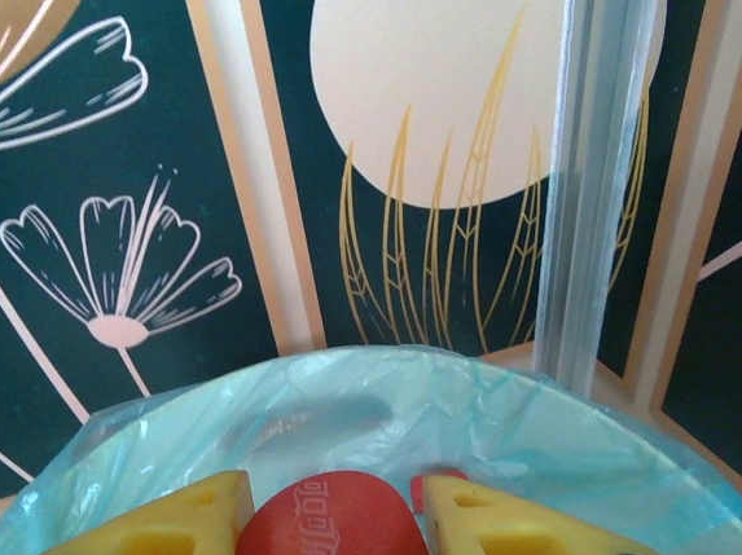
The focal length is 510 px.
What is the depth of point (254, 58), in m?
0.320
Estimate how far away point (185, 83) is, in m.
0.318
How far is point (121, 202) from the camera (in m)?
0.345
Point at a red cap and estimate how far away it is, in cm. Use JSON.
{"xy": [332, 550], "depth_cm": 6.5}
